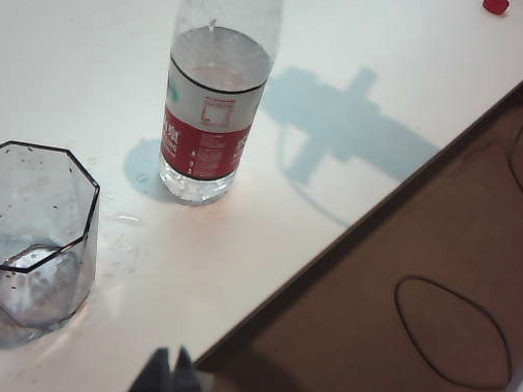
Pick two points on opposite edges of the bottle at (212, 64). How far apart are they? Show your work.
Physical size ~ 5.9 cm
Edge pixels: (172, 59), (269, 71)
Size in pixels = sqrt((269 - 172)**2 + (71 - 59)**2) = 98 px
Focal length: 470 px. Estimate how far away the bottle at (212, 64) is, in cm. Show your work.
Distance from the camera = focal length * physical size / size in pixels = 470 * 5.9 / 98 = 28.3 cm
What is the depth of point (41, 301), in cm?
27.4
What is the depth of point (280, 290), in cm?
35.2
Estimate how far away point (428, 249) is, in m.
1.262
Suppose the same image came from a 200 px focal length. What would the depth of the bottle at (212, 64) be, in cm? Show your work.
Distance from the camera = focal length * physical size / size in pixels = 200 * 5.9 / 98 = 12.0 cm
